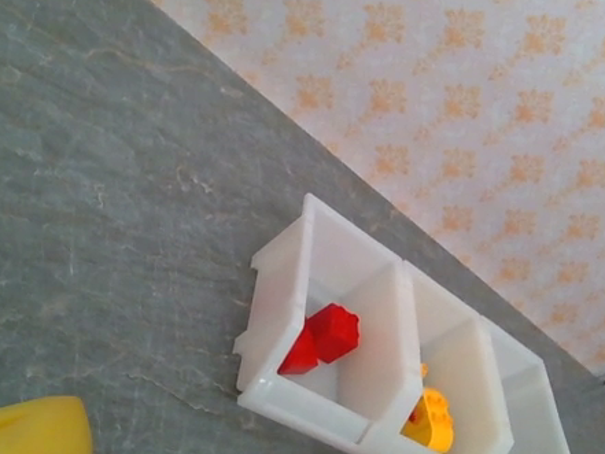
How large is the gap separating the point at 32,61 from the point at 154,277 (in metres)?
0.208

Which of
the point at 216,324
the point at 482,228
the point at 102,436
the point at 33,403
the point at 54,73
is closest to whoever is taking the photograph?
the point at 33,403

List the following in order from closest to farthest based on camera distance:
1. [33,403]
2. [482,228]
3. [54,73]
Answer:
[33,403] → [54,73] → [482,228]

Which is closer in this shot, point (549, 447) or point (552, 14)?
point (549, 447)

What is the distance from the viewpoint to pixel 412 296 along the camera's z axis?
0.488m

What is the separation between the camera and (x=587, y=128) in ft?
2.233

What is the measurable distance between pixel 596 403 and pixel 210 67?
0.800 metres

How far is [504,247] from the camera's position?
81.7 centimetres

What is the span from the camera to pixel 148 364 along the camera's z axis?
1.214 ft

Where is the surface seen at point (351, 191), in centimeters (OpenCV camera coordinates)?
(6.5, -4.6, 69.8)

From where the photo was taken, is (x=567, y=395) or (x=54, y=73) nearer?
(x=54, y=73)

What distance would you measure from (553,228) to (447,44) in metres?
0.335

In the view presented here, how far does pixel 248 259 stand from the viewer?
1.616ft

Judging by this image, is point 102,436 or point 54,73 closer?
point 102,436

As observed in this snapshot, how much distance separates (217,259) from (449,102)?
0.389m

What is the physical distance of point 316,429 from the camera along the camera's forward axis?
15.36 inches

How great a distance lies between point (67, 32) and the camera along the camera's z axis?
50.1 centimetres

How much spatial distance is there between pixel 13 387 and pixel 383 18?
529mm

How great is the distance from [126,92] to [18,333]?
0.854 ft

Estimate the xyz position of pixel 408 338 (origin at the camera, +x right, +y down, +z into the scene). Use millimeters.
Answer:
(88, 93, 445)

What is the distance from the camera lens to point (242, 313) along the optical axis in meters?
0.452

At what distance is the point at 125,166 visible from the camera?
0.456 metres

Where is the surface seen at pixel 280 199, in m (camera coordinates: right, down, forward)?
(-0.023, -0.029, 0.580)
